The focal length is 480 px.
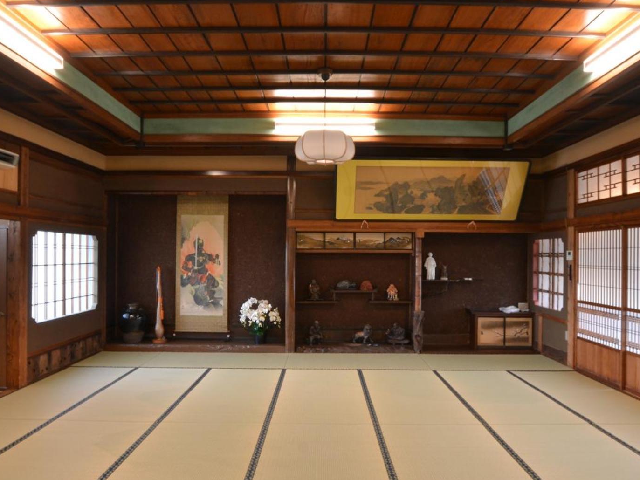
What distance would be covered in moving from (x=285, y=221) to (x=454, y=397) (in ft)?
13.5

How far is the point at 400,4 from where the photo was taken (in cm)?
364

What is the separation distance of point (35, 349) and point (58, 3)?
3.73 m

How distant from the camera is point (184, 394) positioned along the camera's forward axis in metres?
4.91

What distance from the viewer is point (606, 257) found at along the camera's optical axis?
18.8 feet

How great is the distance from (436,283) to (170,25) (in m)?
5.39

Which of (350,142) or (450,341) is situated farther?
(450,341)

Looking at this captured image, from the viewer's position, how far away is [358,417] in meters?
4.25

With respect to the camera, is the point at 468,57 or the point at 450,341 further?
the point at 450,341

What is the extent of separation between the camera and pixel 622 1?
3653 millimetres

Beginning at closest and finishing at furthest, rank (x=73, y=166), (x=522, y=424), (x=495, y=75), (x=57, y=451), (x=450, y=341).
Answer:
(x=57, y=451)
(x=522, y=424)
(x=495, y=75)
(x=73, y=166)
(x=450, y=341)

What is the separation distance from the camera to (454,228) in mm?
7198

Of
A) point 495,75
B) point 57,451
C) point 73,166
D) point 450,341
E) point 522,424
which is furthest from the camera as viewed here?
point 450,341

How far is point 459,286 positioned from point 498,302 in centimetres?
66

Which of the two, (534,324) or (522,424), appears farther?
(534,324)

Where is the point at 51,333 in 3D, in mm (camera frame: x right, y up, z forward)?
(-3245, -1140, 5819)

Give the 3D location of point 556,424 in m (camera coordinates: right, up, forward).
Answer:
(2.02, -1.58, 4.08)

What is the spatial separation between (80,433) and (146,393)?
3.73 ft

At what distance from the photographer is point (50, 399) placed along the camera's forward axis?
4.73 metres

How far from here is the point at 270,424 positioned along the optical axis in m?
4.03

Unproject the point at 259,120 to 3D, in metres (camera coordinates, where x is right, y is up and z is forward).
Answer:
(-0.83, 1.63, 6.69)

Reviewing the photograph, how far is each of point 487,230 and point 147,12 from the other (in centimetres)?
535

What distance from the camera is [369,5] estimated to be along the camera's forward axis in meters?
3.73
